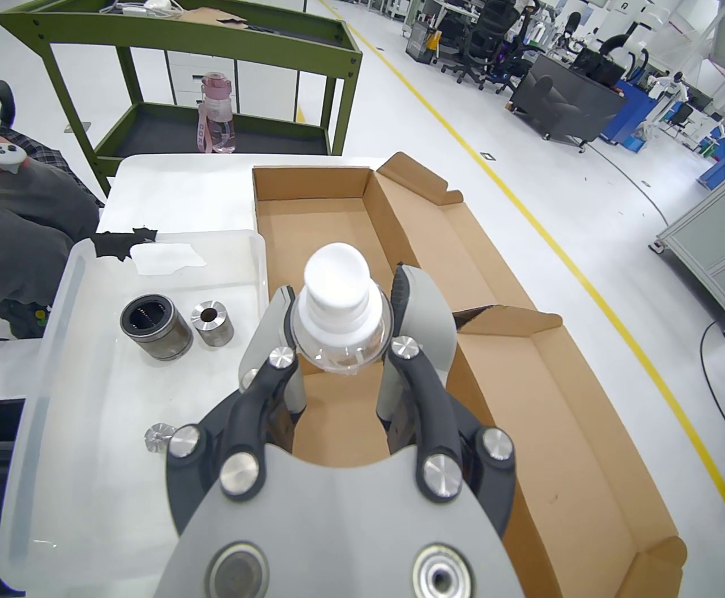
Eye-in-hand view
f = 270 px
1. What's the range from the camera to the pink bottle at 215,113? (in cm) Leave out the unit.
77.2
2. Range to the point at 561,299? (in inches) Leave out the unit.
54.6
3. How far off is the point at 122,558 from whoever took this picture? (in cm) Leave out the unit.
21.7
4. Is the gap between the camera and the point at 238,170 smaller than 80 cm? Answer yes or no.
Yes.
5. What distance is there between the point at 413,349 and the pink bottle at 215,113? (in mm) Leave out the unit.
966
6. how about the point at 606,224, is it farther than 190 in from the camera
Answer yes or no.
No.
